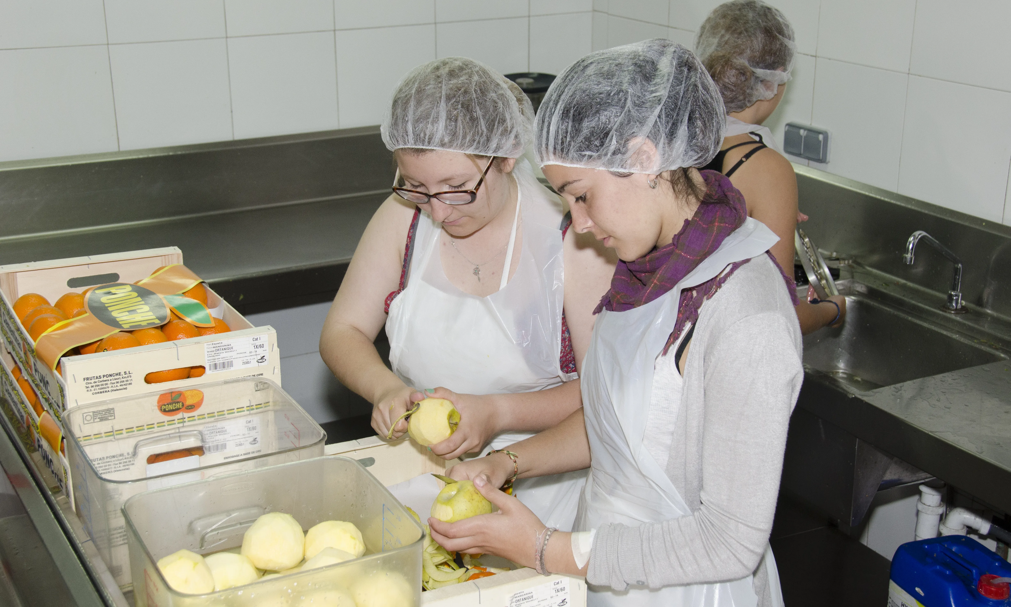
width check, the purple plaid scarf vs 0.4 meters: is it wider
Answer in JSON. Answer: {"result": false}
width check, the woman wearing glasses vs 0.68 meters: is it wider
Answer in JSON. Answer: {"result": false}
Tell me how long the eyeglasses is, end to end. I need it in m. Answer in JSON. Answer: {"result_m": 0.14}
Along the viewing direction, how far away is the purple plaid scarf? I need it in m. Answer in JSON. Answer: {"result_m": 1.83}
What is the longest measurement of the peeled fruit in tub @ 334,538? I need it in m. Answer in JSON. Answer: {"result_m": 0.07}
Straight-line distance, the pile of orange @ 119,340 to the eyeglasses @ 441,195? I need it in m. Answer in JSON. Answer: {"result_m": 0.56}
